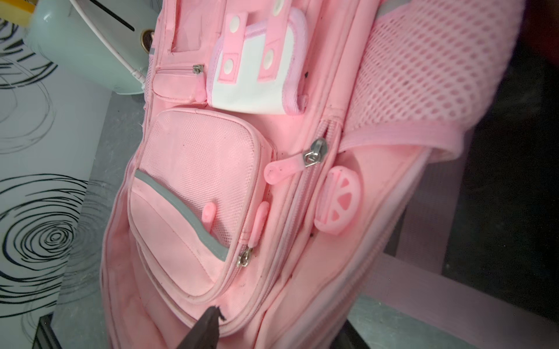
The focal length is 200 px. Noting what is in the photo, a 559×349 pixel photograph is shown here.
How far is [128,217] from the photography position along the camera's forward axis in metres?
0.209

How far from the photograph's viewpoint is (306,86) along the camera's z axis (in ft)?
0.348

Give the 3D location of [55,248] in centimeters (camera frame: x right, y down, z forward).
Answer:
(-51.7, 15.9, 46.0)

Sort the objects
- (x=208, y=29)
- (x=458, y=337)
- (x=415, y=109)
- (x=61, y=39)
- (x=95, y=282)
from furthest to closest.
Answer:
(x=95, y=282) > (x=61, y=39) > (x=208, y=29) > (x=458, y=337) > (x=415, y=109)

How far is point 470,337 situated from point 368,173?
122 millimetres

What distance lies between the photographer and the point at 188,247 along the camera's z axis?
0.480ft

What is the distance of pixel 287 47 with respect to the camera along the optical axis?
0.111 metres

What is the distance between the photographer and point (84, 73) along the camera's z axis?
31.0 cm

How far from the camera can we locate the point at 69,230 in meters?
0.474

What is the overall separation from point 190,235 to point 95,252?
425 mm

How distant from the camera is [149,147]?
211 mm

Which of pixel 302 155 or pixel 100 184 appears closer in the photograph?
pixel 302 155

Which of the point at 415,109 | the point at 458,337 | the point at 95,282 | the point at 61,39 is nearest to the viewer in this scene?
the point at 415,109

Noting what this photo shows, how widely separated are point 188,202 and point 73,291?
1.685 feet

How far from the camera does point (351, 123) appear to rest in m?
0.087

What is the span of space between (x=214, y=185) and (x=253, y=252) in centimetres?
5.3

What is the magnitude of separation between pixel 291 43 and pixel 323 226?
9.3 cm

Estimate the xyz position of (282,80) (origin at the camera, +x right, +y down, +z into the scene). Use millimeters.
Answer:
(4, -50, 110)

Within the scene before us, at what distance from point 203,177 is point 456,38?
147mm

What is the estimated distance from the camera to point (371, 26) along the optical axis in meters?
0.089

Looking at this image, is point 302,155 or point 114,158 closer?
point 302,155

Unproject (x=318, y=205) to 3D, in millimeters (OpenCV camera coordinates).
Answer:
(20, 12, 91)

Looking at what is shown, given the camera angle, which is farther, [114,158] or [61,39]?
[114,158]
